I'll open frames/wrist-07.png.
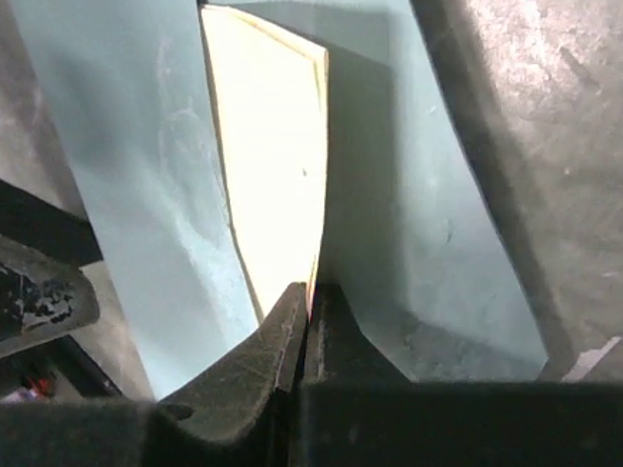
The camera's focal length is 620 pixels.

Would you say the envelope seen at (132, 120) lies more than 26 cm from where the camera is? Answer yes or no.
no
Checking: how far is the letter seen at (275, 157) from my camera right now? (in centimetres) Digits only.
13.6
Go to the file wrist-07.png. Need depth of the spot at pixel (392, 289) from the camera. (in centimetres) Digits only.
13.3
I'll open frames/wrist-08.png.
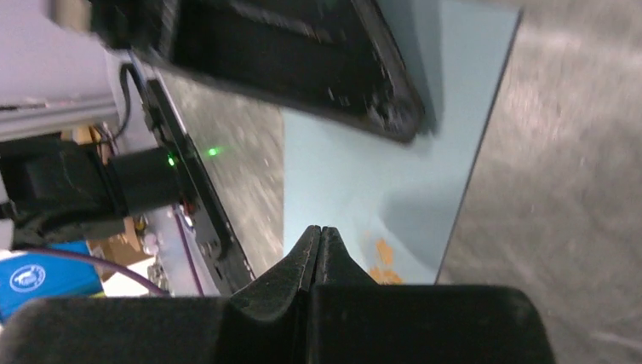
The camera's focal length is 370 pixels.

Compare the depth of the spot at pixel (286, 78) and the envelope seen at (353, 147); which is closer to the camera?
spot at pixel (286, 78)
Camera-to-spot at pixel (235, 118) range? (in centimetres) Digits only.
26.0
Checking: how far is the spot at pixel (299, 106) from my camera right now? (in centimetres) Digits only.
11.6
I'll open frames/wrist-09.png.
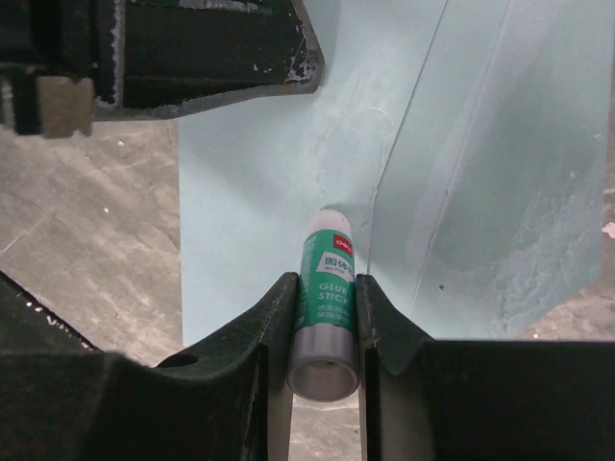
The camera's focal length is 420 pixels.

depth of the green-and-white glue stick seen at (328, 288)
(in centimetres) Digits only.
12.9
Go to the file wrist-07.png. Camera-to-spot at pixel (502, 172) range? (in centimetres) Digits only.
10.4
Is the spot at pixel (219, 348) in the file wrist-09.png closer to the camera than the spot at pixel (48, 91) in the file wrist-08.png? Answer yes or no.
yes
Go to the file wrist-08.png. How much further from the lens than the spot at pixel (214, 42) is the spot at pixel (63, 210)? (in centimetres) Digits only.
18.0
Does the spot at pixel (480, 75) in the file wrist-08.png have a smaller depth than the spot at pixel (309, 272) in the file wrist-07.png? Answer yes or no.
yes
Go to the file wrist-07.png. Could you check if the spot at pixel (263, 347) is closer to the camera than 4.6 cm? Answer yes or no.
no
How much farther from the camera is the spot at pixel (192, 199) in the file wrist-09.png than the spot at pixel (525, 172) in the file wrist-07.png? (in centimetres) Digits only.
8.6
